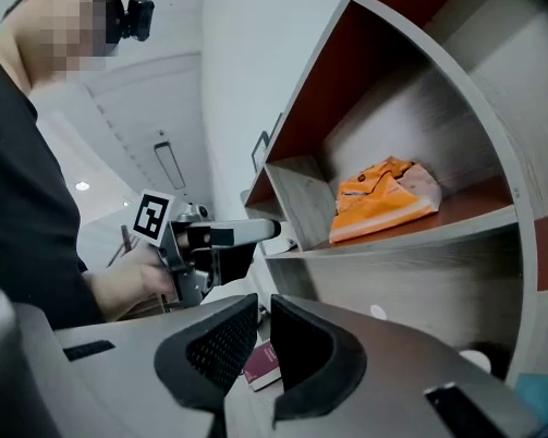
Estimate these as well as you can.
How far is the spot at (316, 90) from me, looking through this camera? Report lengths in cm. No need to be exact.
Approximately 19 cm.
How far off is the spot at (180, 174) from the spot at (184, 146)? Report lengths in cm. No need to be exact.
Approximately 44 cm.
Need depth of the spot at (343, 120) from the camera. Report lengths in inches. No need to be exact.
Approximately 11 in.
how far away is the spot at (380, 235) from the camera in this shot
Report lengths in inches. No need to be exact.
Approximately 7 in.
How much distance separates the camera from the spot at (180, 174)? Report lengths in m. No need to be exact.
Approximately 2.29 m.
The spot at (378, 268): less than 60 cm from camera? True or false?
True.
